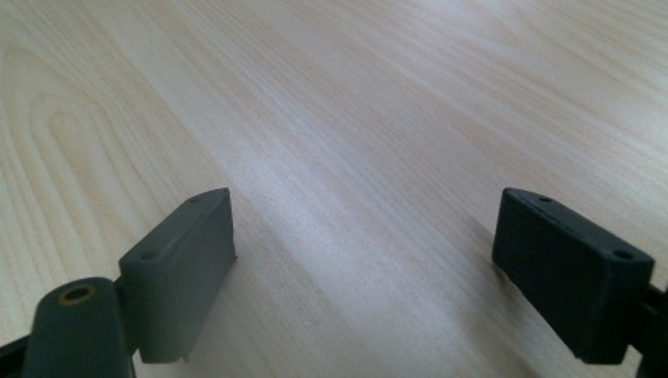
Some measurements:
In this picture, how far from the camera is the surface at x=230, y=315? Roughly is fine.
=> 10 centimeters
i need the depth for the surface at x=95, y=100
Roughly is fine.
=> 14 centimeters
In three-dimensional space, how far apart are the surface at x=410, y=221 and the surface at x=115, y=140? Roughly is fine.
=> 11 centimeters
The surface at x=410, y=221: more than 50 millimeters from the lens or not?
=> yes
